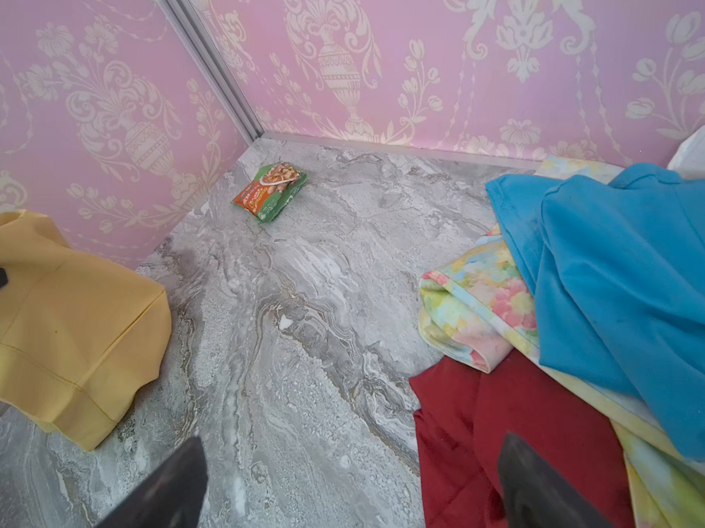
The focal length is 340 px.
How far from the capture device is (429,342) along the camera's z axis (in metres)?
0.345

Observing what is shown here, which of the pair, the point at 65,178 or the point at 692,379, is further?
the point at 65,178

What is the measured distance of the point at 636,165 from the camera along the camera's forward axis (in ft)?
0.848

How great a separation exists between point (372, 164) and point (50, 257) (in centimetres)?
44.5

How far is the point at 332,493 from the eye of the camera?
31.2 centimetres

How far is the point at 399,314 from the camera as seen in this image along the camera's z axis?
392 mm

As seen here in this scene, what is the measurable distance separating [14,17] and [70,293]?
41.2 cm

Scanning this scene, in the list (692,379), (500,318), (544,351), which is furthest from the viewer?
(500,318)

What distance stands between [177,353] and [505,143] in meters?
0.539

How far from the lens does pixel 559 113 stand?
405mm

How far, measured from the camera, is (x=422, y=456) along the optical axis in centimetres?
29.9

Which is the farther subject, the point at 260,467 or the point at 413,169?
the point at 413,169

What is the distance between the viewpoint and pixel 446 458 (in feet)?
0.953

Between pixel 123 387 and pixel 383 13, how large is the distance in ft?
1.827

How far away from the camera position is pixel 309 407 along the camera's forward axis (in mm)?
366

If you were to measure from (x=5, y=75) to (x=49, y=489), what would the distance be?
547mm

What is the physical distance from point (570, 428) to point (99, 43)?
802 mm

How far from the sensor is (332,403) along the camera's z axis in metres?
0.360

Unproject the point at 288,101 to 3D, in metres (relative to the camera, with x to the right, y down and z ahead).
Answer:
(-0.131, -0.310, 0.683)

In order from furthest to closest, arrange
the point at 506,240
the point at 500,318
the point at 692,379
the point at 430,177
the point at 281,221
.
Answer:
the point at 281,221 → the point at 430,177 → the point at 506,240 → the point at 500,318 → the point at 692,379

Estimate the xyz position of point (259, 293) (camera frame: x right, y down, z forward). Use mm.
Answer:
(-135, 40, 489)

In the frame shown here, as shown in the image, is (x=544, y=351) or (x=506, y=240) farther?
(x=506, y=240)

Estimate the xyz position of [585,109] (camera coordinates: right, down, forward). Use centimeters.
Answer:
(26.4, -16.5, 38.7)
